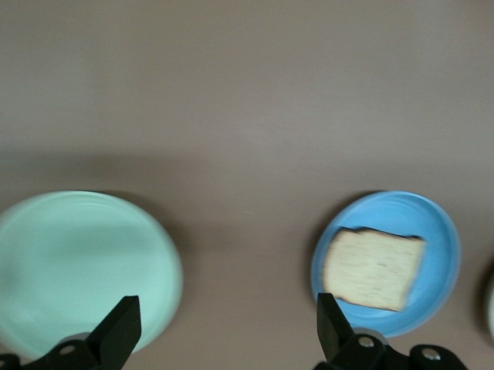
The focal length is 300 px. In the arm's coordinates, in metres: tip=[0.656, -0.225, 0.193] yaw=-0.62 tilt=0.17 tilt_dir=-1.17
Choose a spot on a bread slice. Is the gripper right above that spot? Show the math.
Bread slice: pixel (371, 265)
Going straight down, the gripper lands at: (216, 211)
Offset right in the picture ≈ 0.195 m
Offset up in the picture ≈ -0.080 m
Picture right, in the arm's axes = (cos(yaw), sin(yaw)) = (cos(-0.62), sin(-0.62)) = (0.814, -0.581)
Picture up, in the arm's axes = (-sin(yaw), cos(yaw)) = (0.581, 0.814)
Move = offset right × picture right + offset up × picture up = 0.195 × (0.814, -0.581) + (-0.080) × (0.581, 0.814) = (0.112, -0.178) m
New position = tip + move = (0.656, -0.225) + (0.112, -0.178) = (0.768, -0.403) m
Distance to move = √(0.112² + (-0.178)²) = 0.210 m
Lined up (within 0.02 m)? 0.210 ≥ 0.02, so no
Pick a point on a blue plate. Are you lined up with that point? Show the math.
Blue plate: pixel (404, 213)
Going straight down, the gripper lands at: (216, 211)
Offset right in the picture ≈ 0.249 m
Offset up in the picture ≈ -0.019 m
Picture right, in the arm's axes = (cos(yaw), sin(yaw)) = (cos(-0.62), sin(-0.62)) = (0.814, -0.581)
Picture up, in the arm's axes = (-sin(yaw), cos(yaw)) = (0.581, 0.814)
Move = offset right × picture right + offset up × picture up = 0.249 × (0.814, -0.581) + (-0.019) × (0.581, 0.814) = (0.192, -0.160) m
New position = tip + move = (0.656, -0.225) + (0.192, -0.160) = (0.848, -0.385) m
Distance to move = √(0.192² + (-0.160)²) = 0.250 m
Lined up (within 0.02 m)? 0.250 ≥ 0.02, so no
